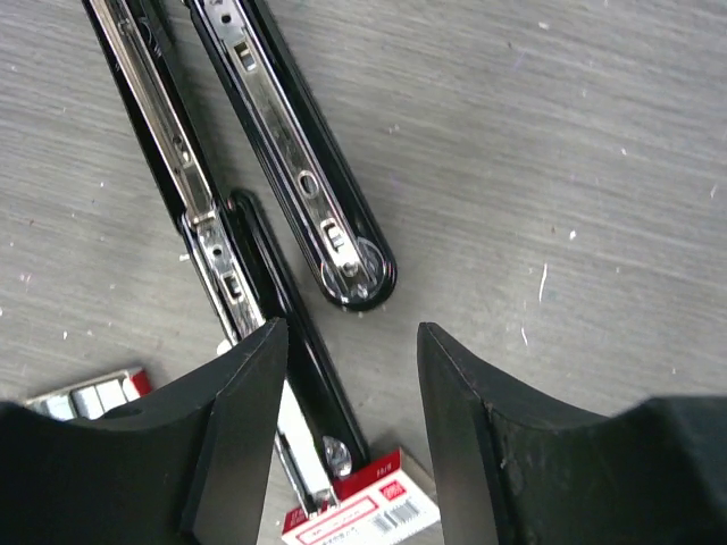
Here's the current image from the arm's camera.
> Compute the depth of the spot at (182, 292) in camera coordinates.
Estimated at 21.5 cm.
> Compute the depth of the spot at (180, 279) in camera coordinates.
Estimated at 21.4 cm.
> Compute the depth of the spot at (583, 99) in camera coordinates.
Estimated at 19.3 cm.
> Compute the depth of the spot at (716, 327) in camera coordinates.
Estimated at 20.3 cm.
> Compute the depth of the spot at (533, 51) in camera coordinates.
Estimated at 19.1 cm.
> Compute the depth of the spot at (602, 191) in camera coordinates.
Estimated at 19.8 cm.
